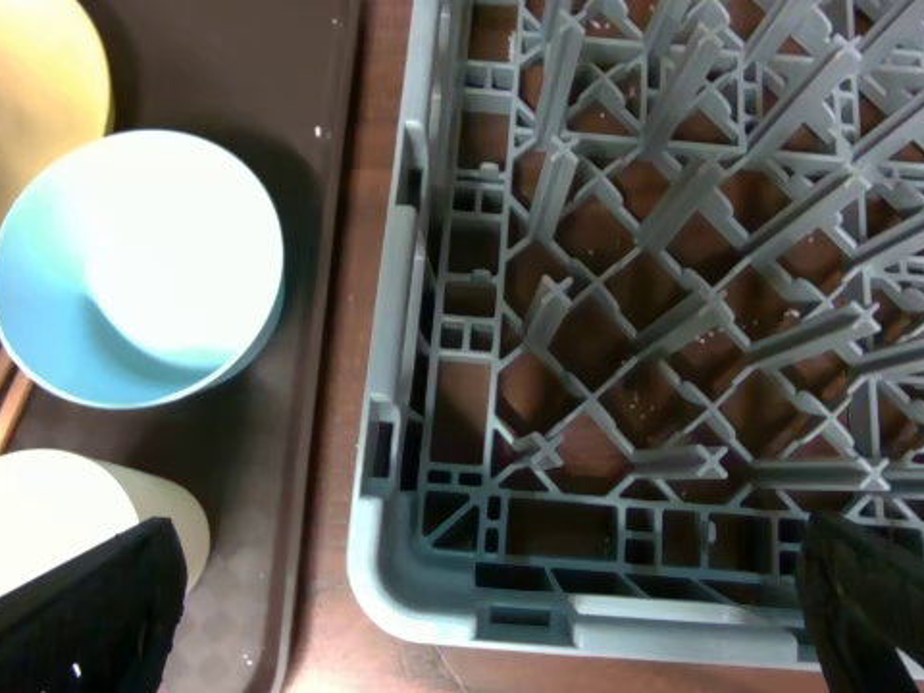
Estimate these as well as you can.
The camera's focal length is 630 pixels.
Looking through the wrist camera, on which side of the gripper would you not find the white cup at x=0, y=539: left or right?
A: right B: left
A
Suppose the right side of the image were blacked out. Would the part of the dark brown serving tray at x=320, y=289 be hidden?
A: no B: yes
A
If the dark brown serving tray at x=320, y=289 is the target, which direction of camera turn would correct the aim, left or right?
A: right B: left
B
